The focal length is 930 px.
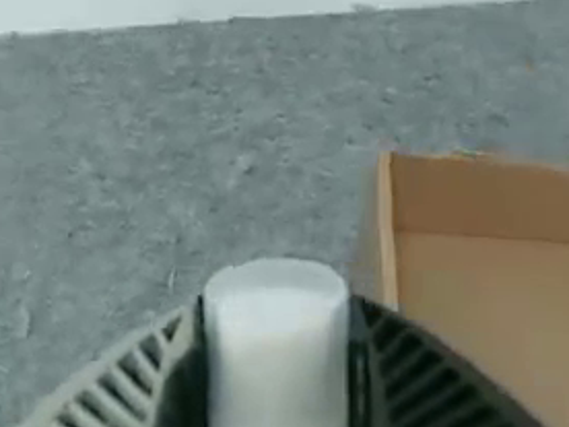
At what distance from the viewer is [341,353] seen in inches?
4.83

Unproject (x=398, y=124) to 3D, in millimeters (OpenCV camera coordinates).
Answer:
(55, -42, 442)

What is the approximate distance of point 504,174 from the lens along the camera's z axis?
1.250ft

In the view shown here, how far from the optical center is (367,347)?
11.8 cm

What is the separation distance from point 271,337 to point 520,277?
0.289m

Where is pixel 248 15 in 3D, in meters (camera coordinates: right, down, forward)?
(-0.019, -0.105, 0.493)

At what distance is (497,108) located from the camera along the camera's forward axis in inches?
17.95

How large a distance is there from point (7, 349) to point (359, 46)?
0.766ft

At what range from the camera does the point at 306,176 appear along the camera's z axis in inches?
16.31

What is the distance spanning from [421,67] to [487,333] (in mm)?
158

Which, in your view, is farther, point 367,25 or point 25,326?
point 367,25

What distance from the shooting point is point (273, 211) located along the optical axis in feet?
1.310

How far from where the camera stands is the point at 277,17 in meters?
0.488

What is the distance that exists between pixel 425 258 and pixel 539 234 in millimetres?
52

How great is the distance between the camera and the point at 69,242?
0.382 meters

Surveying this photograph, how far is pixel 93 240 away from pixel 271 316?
0.275m

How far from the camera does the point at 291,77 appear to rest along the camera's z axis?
45.6 centimetres

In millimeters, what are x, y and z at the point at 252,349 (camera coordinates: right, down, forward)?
(-4, 17, 119)

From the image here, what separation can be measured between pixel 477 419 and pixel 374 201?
0.271 metres
